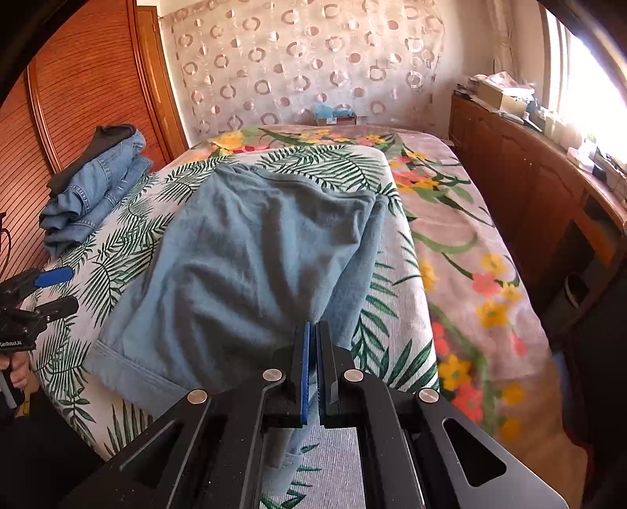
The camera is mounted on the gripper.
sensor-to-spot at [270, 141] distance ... 116.0 centimeters
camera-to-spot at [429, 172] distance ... 81.1 centimeters
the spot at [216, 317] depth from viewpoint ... 15.6 centimeters
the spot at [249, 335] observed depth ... 14.7 centimeters
